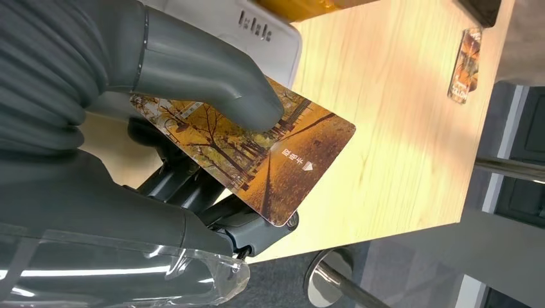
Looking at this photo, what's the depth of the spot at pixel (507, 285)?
28.9 in from the camera.
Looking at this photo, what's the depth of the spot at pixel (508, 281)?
28.9 in from the camera.
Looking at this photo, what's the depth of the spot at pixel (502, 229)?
31.1 in from the camera.
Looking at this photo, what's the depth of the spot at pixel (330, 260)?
59.8 in from the camera.
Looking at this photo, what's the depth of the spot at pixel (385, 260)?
73.6 in from the camera.
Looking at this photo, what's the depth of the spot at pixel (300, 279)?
54.7 in from the camera.
